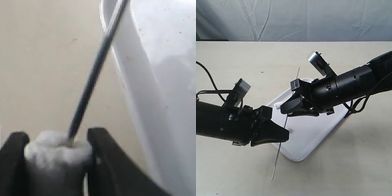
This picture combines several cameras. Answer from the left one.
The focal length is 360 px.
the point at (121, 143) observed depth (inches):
10
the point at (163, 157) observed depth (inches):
8
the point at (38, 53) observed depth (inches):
12
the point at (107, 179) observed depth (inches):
4
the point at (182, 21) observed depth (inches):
8
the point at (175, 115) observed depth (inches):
8
